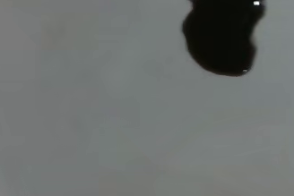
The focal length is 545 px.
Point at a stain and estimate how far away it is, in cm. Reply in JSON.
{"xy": [224, 23], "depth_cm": 28.3}
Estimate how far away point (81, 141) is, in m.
0.29
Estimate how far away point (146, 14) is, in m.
0.30
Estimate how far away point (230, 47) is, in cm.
27.8
